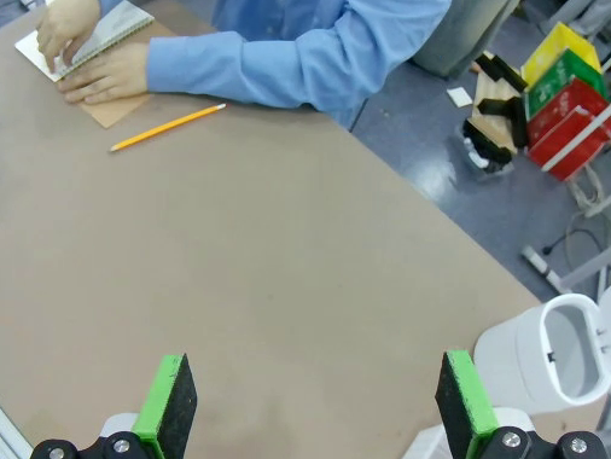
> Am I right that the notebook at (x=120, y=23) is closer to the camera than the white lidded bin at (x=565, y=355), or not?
No
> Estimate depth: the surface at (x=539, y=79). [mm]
Around 2271mm.
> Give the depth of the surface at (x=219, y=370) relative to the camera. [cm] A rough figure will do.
The camera is 46cm from the surface at (x=219, y=370).
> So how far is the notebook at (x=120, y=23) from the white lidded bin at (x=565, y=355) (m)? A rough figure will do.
About 0.86m, straight-line.
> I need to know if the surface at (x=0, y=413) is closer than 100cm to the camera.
Yes
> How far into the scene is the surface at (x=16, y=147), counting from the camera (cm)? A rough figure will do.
That's 51cm.
